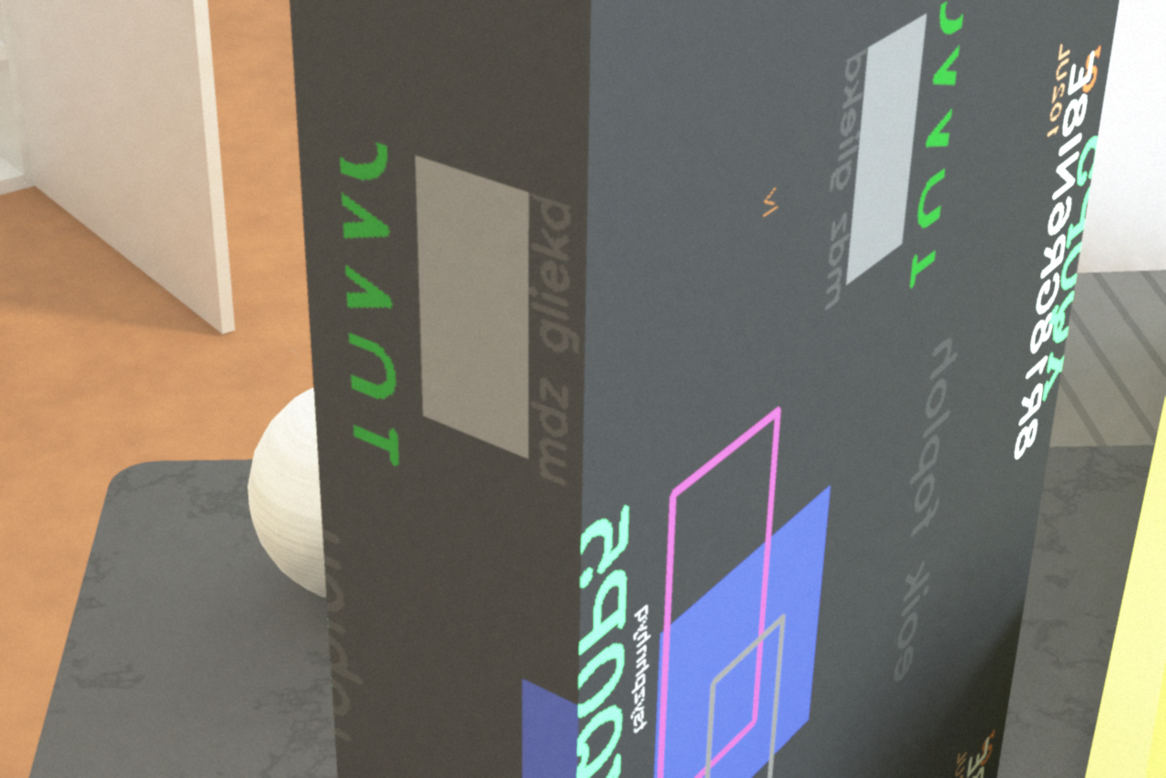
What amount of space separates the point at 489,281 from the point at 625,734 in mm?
89

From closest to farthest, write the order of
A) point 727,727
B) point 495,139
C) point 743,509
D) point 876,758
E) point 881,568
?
point 495,139
point 743,509
point 727,727
point 881,568
point 876,758

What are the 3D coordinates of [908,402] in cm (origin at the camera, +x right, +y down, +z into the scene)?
(6.4, 0.3, 39.6)

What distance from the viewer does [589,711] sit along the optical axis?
32.4cm

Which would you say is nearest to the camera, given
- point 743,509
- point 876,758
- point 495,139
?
point 495,139

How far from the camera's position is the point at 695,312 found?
1.019 ft

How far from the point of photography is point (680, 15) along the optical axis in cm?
27.9

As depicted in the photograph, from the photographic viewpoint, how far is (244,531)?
63.0 cm

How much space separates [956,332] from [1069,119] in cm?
5.4

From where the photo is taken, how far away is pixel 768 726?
0.389 metres

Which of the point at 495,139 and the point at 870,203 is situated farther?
the point at 870,203

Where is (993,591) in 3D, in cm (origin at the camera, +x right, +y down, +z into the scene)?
(9.8, 4.8, 47.9)

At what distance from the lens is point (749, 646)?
36.9 cm

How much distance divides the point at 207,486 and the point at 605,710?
0.347 meters

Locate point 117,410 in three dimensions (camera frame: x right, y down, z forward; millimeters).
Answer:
(-433, 20, 1866)

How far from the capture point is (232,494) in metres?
0.648

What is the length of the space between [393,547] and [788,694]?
0.327 ft

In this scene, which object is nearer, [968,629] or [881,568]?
[881,568]

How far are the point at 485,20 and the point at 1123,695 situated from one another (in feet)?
0.827

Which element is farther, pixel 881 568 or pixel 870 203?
pixel 881 568

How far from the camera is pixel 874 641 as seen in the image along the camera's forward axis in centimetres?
42.2

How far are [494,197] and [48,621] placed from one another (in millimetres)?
1383

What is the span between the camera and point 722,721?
0.370 m
